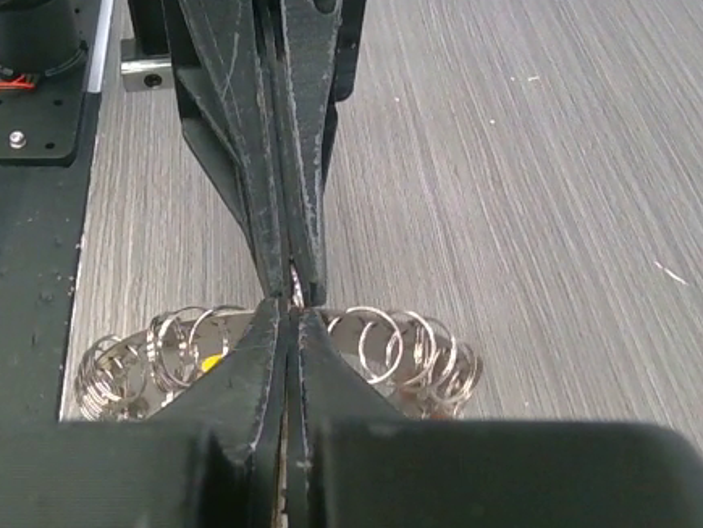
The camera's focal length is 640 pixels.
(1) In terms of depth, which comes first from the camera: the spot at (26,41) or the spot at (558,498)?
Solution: the spot at (558,498)
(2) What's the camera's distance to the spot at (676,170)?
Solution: 18.7 in
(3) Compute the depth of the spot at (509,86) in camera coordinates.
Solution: 19.7 in
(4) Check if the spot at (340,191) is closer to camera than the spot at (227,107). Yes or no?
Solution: no
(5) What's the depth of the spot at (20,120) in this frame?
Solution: 15.7 in
